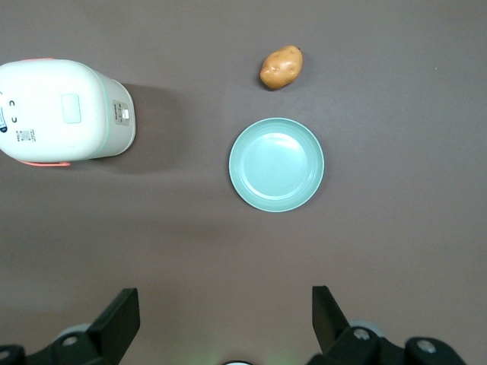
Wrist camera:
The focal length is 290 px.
Which is more compact in actual size, the pale green plate at (276, 163) or the potato? Answer: the potato
To bring the small button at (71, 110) to the potato, should the robot move it toward the left or the right side of the image? Answer: right
To place the pale green plate at (276, 163) at the small button, which direction across the image would it travel, left or right? Answer: left
